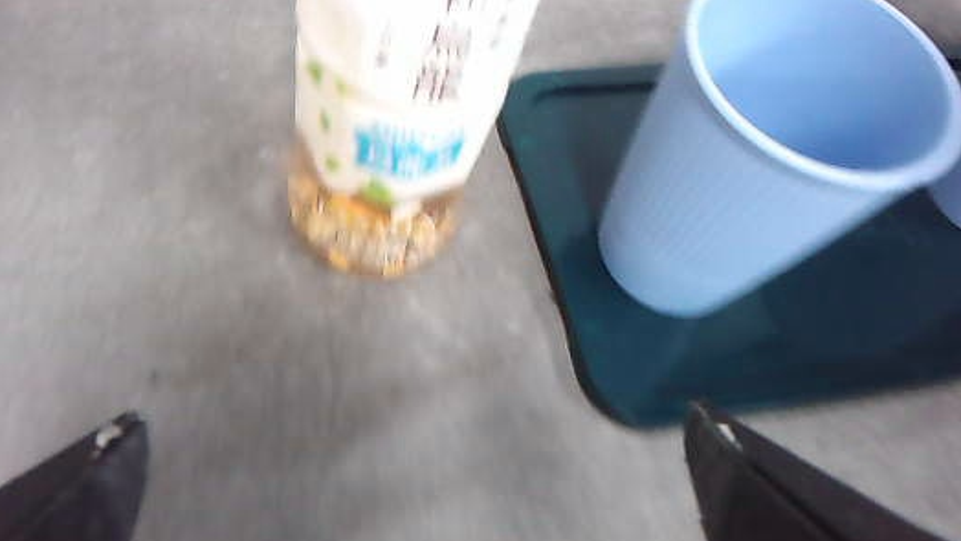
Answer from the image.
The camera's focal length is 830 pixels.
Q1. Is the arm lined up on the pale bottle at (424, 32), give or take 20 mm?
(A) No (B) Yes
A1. A

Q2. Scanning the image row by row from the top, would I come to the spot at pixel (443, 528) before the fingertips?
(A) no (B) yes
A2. A

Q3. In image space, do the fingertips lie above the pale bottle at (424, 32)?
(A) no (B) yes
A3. A

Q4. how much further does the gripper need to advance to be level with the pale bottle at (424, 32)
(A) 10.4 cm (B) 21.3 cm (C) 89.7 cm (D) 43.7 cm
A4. A

